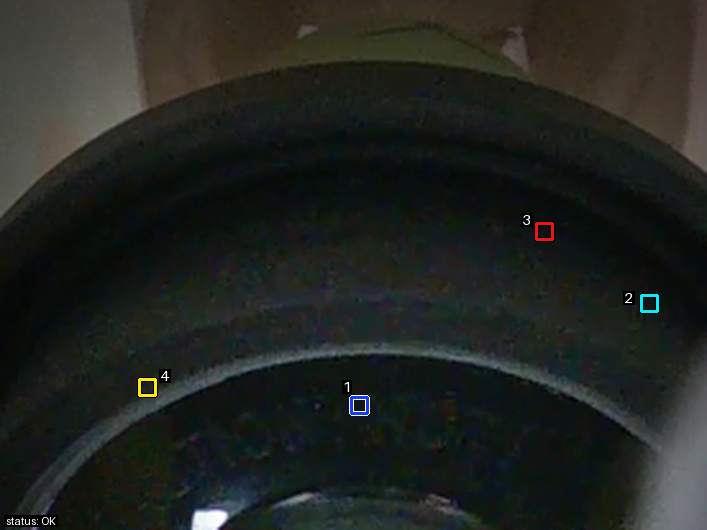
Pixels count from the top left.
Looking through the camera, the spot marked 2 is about 3.1in away.
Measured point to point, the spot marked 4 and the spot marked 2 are 1.5in apart.
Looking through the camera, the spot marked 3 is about 3.1in away.
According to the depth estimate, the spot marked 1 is 2.9in from the camera.
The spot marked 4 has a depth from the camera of 2.7in.
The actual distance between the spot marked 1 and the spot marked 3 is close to 0.8in.
